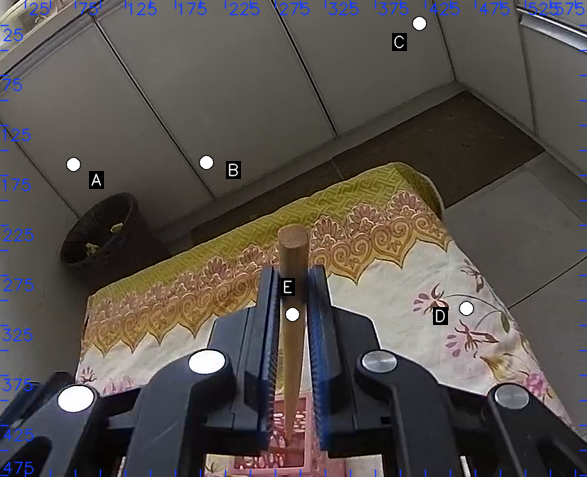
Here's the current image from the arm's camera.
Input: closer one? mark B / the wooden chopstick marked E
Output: The wooden chopstick marked E
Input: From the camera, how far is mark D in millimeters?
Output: Approximately 443 millimetres
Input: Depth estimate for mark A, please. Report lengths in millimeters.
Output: Approximately 1061 millimetres
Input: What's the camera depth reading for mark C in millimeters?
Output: Approximately 999 millimetres
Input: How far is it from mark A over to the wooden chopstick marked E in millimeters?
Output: Approximately 1139 millimetres
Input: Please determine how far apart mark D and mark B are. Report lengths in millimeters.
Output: Approximately 877 millimetres
